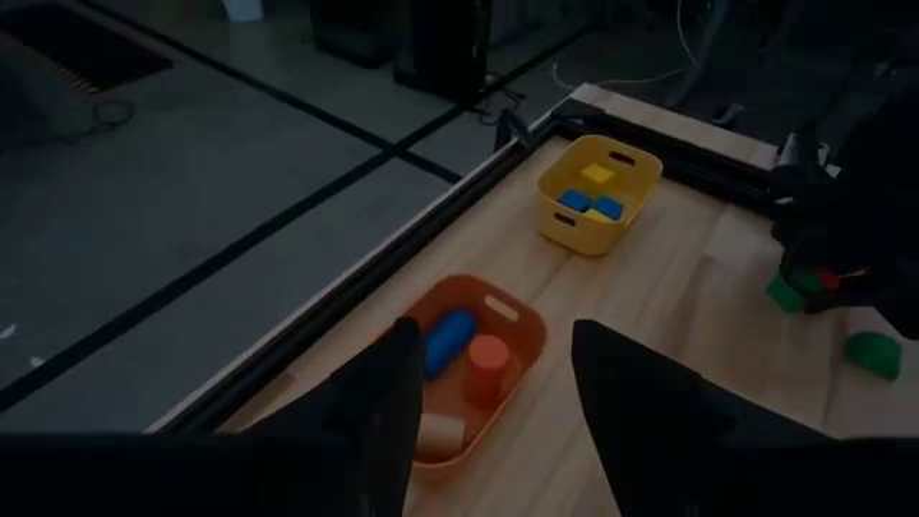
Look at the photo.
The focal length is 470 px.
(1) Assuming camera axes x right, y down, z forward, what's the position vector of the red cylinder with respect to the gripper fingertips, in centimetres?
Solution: (0.9, 5.7, 22.6)
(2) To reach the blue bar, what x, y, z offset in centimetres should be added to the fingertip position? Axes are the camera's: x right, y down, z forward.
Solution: (-2.2, 4.6, 27.6)
